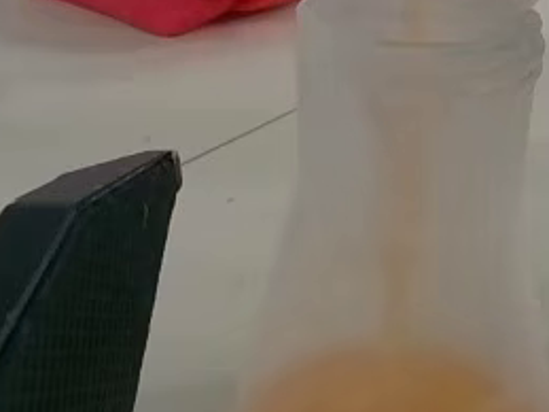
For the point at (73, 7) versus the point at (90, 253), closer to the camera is the point at (90, 253).
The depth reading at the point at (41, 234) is 3 inches.
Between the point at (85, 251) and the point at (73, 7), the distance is 22 inches.
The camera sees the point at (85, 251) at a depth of 3 inches.
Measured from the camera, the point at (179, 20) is 22 inches away.
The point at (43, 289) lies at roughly 3 inches from the camera.
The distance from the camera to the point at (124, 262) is 3 inches.
